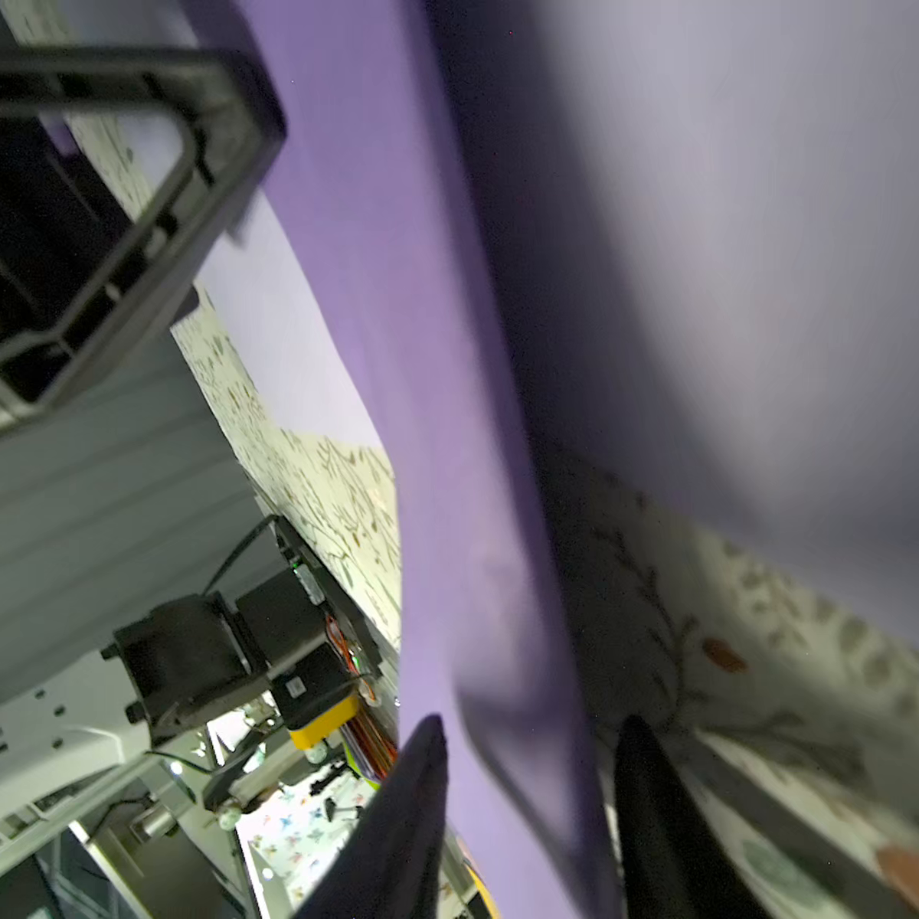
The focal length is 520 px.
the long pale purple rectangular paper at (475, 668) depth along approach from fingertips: 0.9 cm
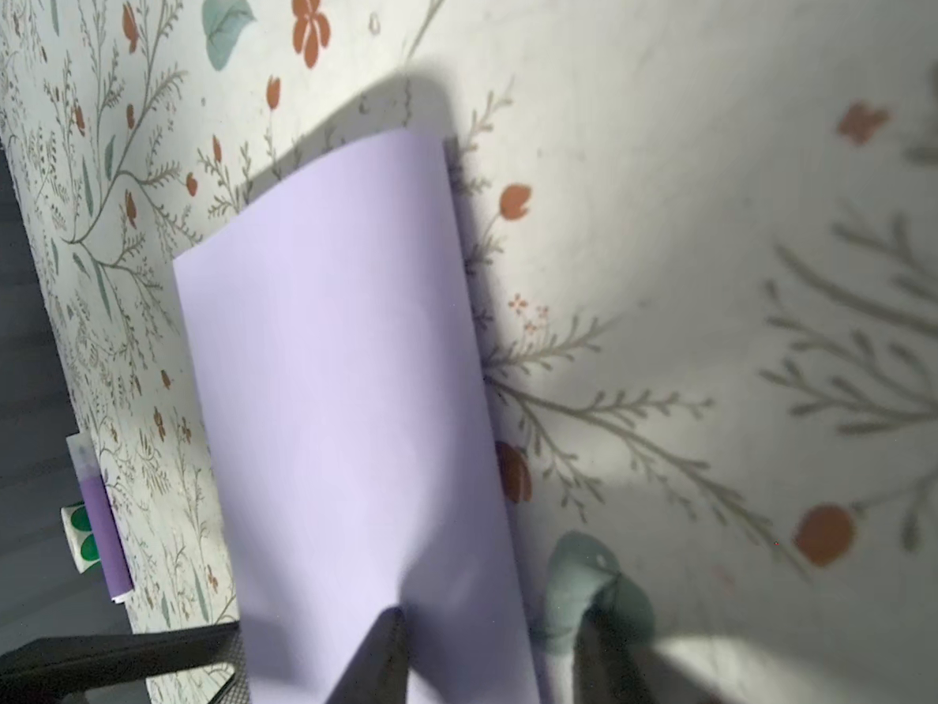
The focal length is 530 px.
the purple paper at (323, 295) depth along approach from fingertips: 3.3 cm
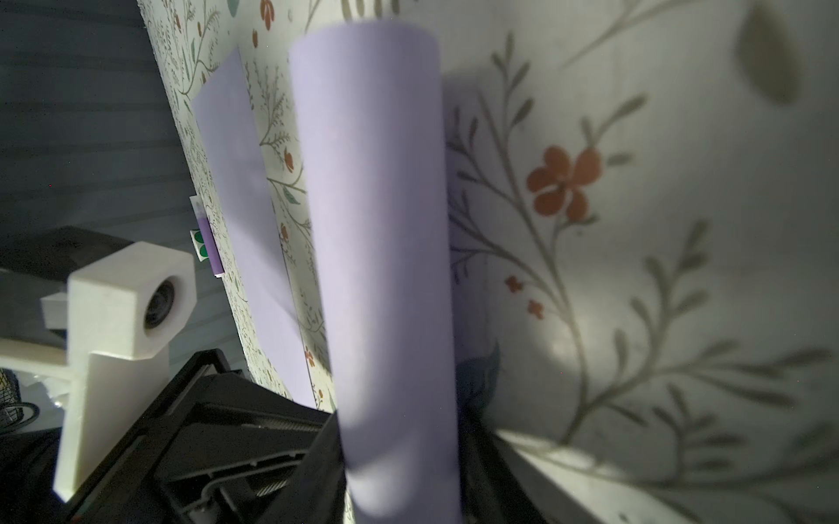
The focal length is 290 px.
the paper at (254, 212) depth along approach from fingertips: 16.3 cm
